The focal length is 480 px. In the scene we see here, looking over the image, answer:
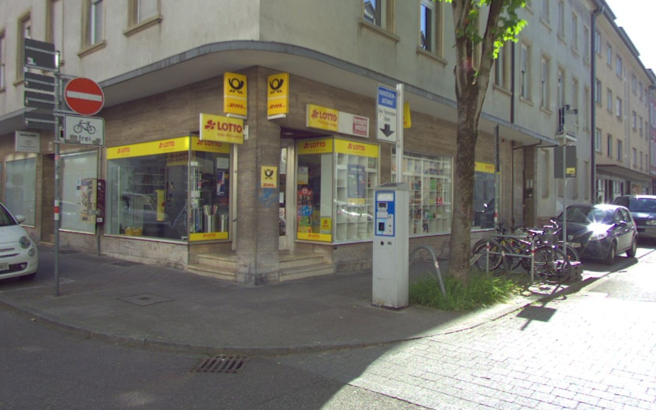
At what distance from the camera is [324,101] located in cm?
922

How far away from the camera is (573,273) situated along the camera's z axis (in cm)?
874

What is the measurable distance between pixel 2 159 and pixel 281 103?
1354 centimetres

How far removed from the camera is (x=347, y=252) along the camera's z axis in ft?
32.1

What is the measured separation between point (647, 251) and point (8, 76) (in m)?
22.2

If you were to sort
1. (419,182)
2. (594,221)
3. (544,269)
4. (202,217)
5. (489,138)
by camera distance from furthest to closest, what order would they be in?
(489,138), (594,221), (419,182), (202,217), (544,269)

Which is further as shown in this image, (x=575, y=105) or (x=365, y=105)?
(x=575, y=105)

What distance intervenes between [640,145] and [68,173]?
41435mm

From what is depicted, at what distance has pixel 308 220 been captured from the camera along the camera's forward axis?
32.6 feet

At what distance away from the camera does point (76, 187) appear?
12680 mm

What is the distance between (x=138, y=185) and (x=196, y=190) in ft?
10.9

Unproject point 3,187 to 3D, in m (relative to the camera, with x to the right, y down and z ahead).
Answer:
(-10.94, -0.57, 16.08)

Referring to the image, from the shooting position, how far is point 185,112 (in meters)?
9.24

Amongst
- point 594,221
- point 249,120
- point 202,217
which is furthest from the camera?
point 594,221

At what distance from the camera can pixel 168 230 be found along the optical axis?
34.5 ft

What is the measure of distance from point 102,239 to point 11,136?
24.3ft

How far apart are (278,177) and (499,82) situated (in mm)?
11461

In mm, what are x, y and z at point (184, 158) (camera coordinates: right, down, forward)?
(-3050, -952, 10175)

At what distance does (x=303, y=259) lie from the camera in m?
9.21

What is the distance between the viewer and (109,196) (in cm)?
1157

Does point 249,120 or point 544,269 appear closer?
point 249,120

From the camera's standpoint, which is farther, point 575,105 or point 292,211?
point 575,105

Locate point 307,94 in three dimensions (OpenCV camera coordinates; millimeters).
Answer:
(-372, -1973, 8826)
